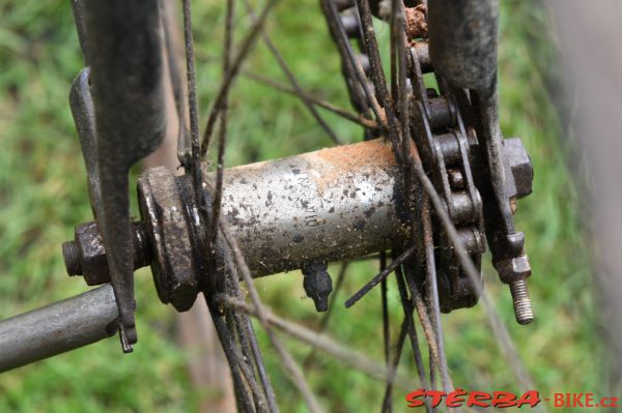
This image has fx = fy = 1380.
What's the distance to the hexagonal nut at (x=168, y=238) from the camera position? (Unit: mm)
377 mm

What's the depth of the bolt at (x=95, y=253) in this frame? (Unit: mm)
387 mm

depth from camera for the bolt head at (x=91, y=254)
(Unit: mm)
386 mm

